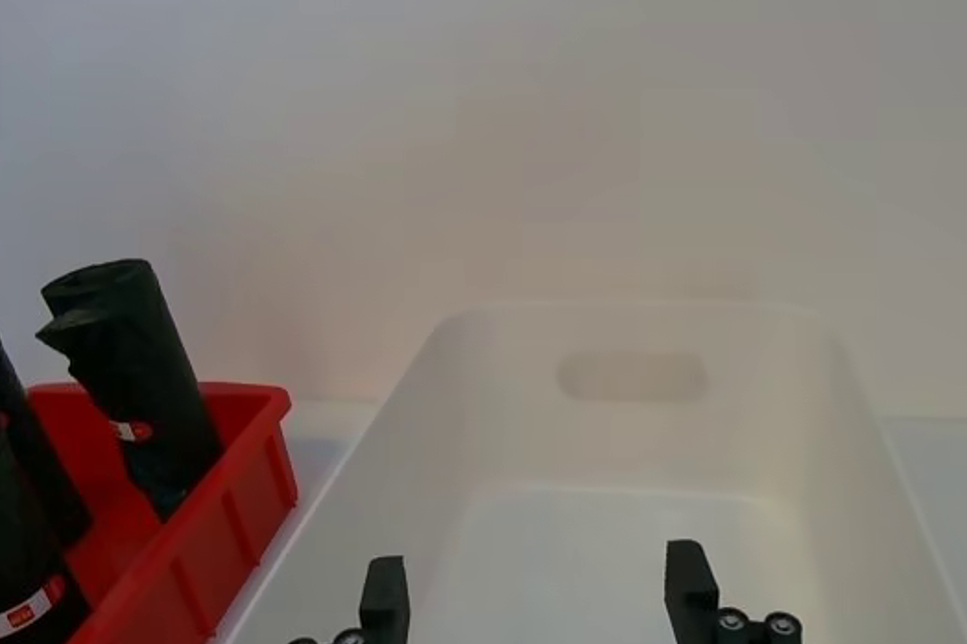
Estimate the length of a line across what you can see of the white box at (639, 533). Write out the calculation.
True size ≈ 19.6 cm
Endpoints: (321, 510), (934, 556)
Size in the image = √((934 − 321)² + (556 − 510)²) = 615 px
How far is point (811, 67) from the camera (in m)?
0.363
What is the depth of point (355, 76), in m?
0.411
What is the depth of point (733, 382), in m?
0.366
